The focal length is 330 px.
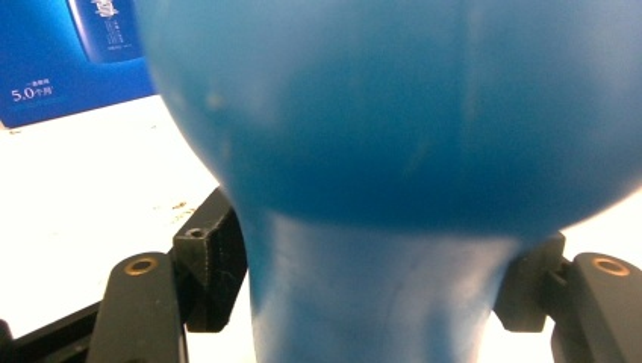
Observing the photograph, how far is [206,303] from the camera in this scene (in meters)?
0.071

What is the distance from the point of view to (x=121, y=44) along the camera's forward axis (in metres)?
0.343

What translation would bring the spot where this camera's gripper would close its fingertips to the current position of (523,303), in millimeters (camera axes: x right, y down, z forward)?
(38, 20, -38)

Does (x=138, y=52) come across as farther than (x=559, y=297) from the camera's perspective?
Yes

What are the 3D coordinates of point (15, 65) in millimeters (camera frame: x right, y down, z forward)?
(-283, -108, 304)

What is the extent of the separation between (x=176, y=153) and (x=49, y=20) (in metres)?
0.179

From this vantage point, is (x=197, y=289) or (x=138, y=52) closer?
(x=197, y=289)

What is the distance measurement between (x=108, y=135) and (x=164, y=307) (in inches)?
12.53

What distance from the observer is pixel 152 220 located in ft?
0.718

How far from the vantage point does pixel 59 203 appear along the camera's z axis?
233 millimetres

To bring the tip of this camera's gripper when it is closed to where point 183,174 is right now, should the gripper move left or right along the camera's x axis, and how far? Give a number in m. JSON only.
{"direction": "left", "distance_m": 0.116}

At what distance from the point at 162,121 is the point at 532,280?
1.126ft

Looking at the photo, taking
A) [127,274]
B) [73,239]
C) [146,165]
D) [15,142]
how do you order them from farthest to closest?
[15,142], [146,165], [73,239], [127,274]

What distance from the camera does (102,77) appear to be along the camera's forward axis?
347mm

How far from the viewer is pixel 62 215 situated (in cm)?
22.3

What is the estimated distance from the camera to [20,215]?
0.732 feet

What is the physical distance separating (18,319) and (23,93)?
25.8 cm

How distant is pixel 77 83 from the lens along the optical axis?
338 millimetres

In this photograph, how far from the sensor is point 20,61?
0.305 metres

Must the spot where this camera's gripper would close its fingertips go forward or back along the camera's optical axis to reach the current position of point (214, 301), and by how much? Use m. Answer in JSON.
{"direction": "back", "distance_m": 0.040}

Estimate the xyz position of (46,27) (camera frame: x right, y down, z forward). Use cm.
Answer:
(-25.4, -14.4, 30.4)

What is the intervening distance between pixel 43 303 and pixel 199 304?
0.157 meters

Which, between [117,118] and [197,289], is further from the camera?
[117,118]

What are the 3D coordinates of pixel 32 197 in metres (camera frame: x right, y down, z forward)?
(-0.210, 0.011, 0.239)

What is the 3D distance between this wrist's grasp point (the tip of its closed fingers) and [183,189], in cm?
17.2

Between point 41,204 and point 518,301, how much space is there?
0.291 meters

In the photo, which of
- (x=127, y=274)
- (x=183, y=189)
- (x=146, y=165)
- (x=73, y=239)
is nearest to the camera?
(x=127, y=274)
